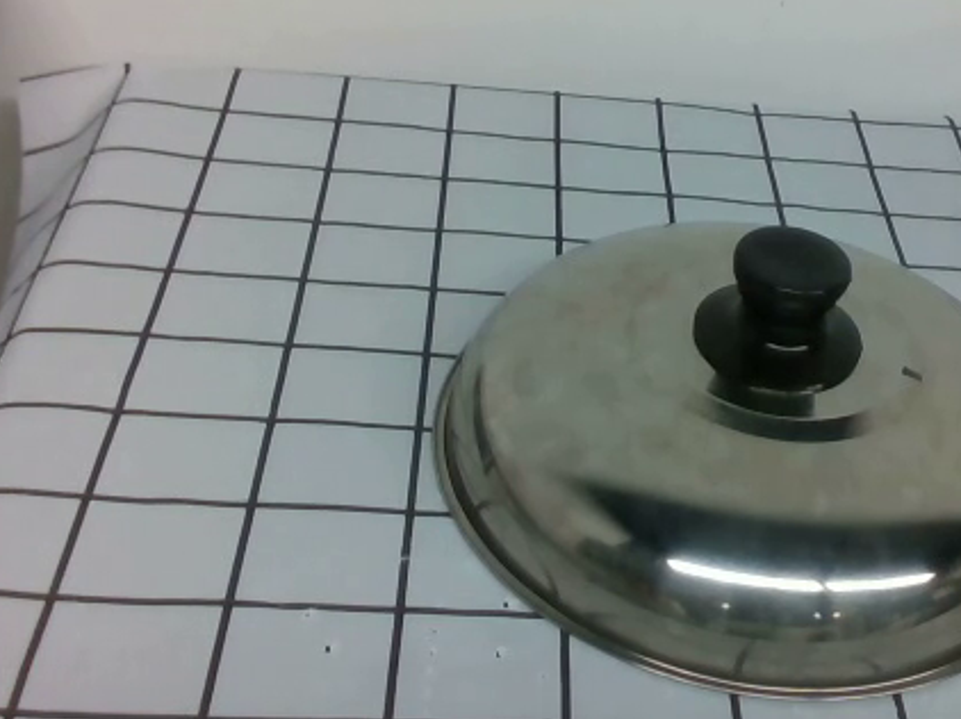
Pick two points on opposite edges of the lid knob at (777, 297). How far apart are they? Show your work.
Physical size ≈ 5.7 cm
Edge pixels: (777, 226), (777, 390)
Size in the image = 390 − 226 = 164 px
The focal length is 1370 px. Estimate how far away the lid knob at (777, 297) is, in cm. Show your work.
Depth = focal length × physical size ÷ size in the image = 1370 × 5.7 ÷ 164 = 47.6 cm
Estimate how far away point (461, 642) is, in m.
0.414
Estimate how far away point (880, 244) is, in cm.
62.0
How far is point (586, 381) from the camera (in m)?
0.448
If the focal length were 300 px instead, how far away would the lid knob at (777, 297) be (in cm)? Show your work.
Depth = focal length × physical size ÷ size in the image = 300 × 5.7 ÷ 164 = 10.4 cm
